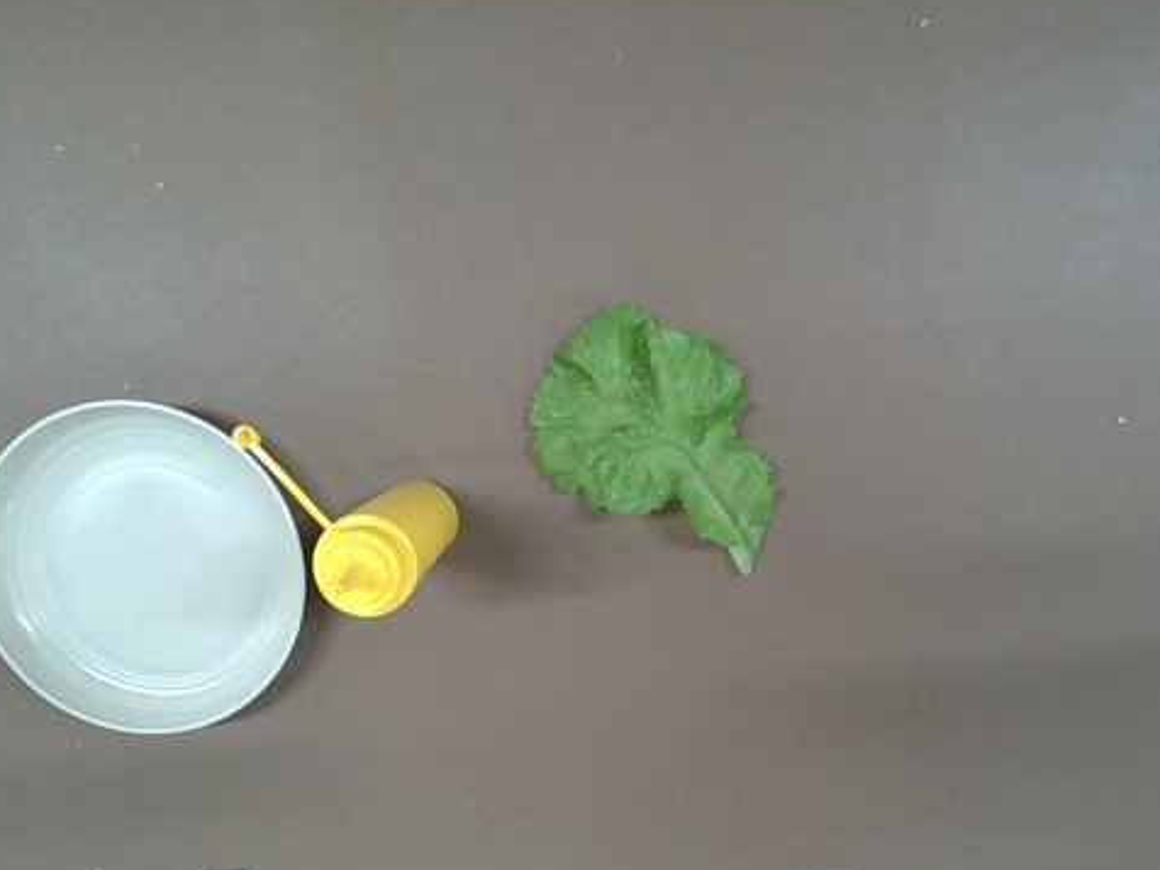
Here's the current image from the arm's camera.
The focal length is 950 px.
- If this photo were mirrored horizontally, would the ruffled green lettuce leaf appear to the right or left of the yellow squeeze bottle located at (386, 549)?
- Left.
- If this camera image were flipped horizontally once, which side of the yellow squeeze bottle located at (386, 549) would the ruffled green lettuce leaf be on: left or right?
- Left.
